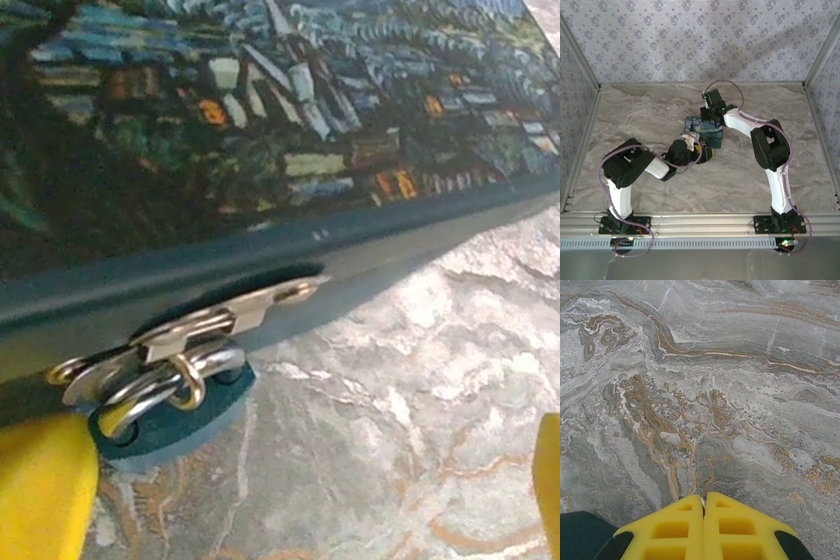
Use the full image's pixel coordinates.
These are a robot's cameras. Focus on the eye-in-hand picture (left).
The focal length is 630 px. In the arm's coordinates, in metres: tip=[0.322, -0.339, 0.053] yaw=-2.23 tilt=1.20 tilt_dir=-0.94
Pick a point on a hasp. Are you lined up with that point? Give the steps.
Hasp: pixel (216, 323)
Going straight down, the gripper lands at: (200, 498)
Error right in the image ≈ -0.024 m, ignoring height (the point only appears right of the landing spot because of the viewpoint)
Error up in the image ≈ 0.008 m
Image right, in the arm's axes = (cos(yaw), sin(yaw)) = (cos(-2.23), sin(-2.23)) = (-0.612, -0.790)
Image up, in the arm's axes = (-sin(yaw), cos(yaw)) = (0.790, -0.612)
Move = error right × image right + error up × image up = -0.024 × (-0.612, -0.790) + 0.008 × (0.790, -0.612) = (0.021, 0.014) m
Goal = tip + move = (0.322, -0.339) + (0.021, 0.014) = (0.343, -0.325) m
Length of the move = √(0.021² + 0.014²) = 0.025 m
Lined up (within 0.02 m)? 0.025 ≥ 0.02, so no
